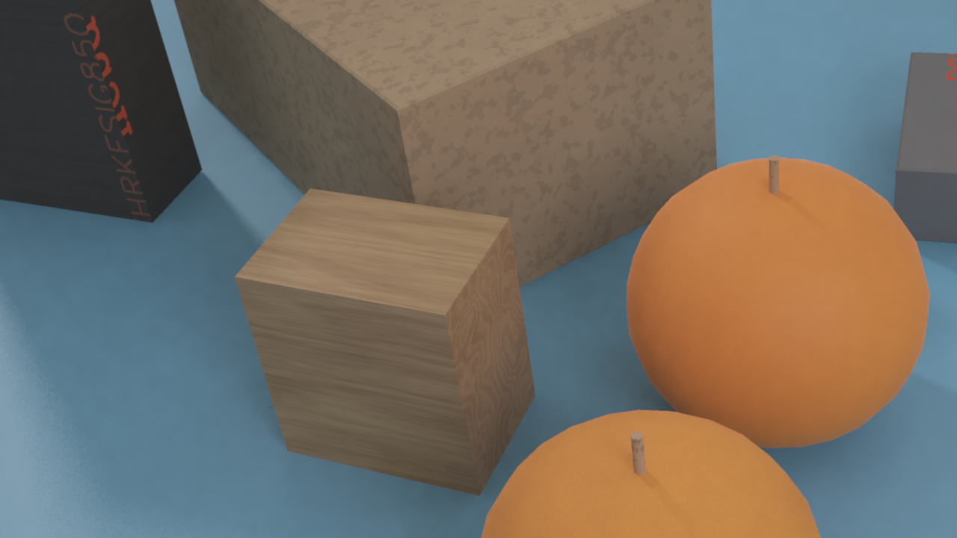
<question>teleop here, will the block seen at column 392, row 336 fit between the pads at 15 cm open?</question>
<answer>Yes.</answer>
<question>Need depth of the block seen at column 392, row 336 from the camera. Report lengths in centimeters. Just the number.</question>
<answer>36.1</answer>
